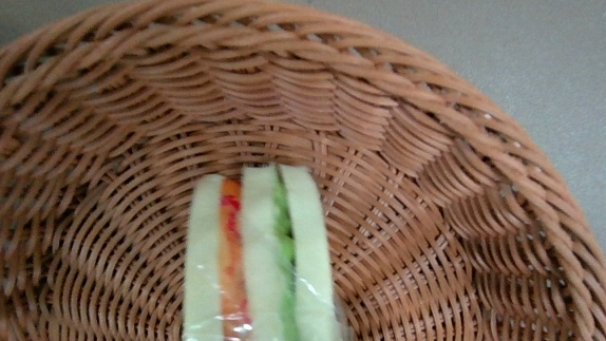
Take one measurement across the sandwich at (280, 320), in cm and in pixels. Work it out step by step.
Actual size ≈ 4.6 cm
Endpoints: (184, 320), (337, 320)
Size in the image = 337 − 184 = 153 px
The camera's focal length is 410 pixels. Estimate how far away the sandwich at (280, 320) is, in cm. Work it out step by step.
Distance from the camera = focal length × actual size / size in the image = 410 × 4.6 / 153 = 12.3 cm
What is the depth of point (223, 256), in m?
0.13
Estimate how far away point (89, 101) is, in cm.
15.3
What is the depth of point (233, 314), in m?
0.12
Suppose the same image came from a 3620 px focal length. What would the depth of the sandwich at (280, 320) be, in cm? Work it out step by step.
Distance from the camera = focal length × actual size / size in the image = 3620 × 4.6 / 153 = 108.8 cm
